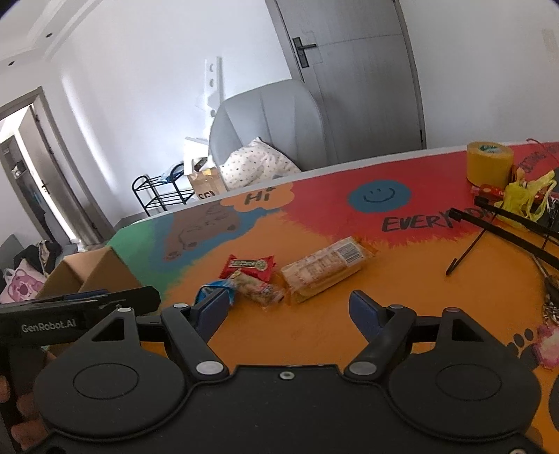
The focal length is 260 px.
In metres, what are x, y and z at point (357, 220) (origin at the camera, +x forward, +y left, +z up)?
(0.343, -0.095, 0.013)

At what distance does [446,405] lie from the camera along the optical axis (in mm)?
38

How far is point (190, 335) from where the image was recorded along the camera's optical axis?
0.233 feet

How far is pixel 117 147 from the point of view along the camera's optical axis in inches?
83.74

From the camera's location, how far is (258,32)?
4.718ft

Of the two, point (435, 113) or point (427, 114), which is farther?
point (427, 114)

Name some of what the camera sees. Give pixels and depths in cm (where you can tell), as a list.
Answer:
- small pink-speckled candy bar wrapper (257, 290): 26.7 cm
- clear-wrapped cracker pack (323, 267)

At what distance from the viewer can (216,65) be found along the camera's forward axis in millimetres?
1590

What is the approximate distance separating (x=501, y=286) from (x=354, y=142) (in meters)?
1.87

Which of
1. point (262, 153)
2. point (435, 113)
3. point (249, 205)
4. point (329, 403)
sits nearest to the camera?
point (329, 403)

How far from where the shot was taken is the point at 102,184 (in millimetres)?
2422

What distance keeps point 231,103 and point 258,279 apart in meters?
0.96

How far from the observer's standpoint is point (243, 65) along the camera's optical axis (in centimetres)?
160.0

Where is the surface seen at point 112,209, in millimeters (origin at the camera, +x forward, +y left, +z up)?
(2591, 2071, 247)

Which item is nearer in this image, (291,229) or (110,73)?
(291,229)

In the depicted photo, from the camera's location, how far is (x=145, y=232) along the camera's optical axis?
539mm

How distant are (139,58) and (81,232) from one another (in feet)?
7.42

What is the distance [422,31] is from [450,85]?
413 millimetres
